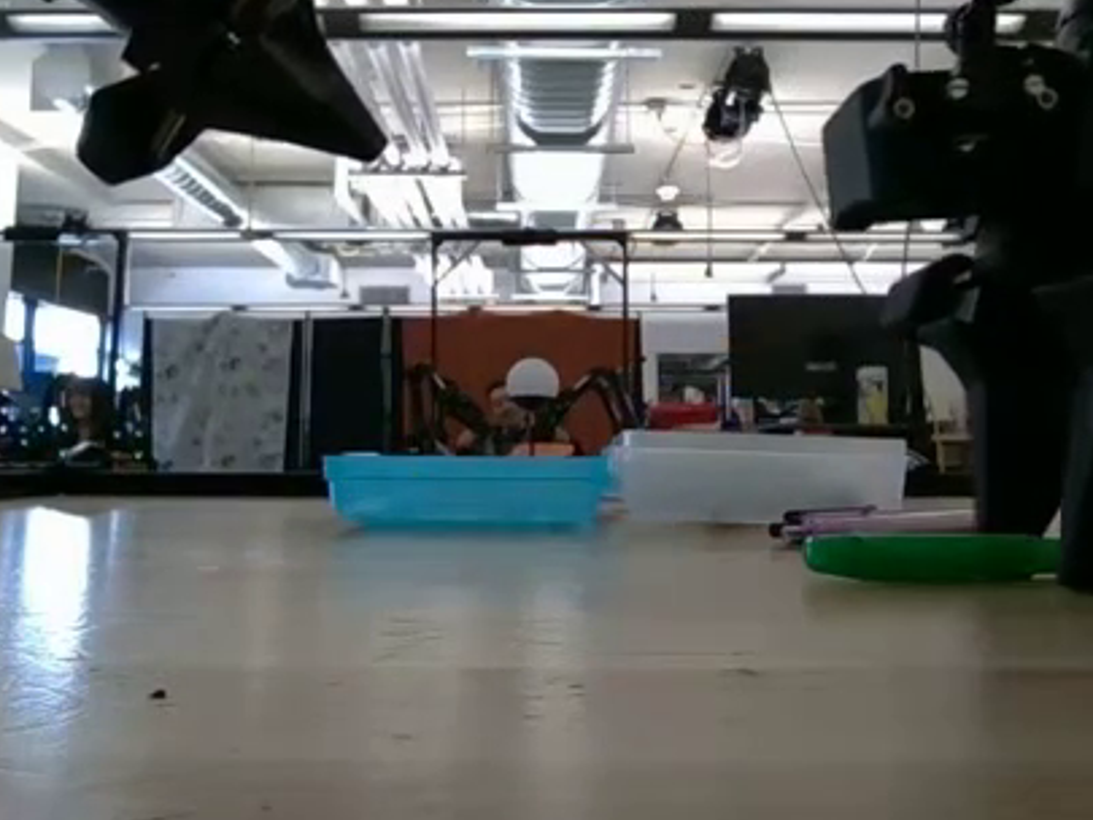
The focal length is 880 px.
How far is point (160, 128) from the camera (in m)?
0.417
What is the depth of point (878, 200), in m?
0.230
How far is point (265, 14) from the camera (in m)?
0.341
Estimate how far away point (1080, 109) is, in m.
0.223
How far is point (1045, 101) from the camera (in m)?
0.219
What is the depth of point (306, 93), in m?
0.369
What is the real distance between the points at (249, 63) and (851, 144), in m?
0.241
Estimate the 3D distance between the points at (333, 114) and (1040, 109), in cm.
27.3
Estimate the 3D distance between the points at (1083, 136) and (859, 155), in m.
0.053
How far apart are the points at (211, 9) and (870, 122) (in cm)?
26.5
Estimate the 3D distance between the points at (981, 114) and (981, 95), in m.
0.005
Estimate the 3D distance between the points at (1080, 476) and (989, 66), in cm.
10.2
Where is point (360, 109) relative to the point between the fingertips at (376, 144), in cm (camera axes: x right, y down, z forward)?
-0.6, -1.4, -0.8
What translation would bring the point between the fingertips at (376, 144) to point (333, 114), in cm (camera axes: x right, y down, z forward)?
-1.4, -0.7, -2.3
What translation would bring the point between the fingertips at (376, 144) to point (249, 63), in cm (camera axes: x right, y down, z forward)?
-4.2, -2.1, -4.7
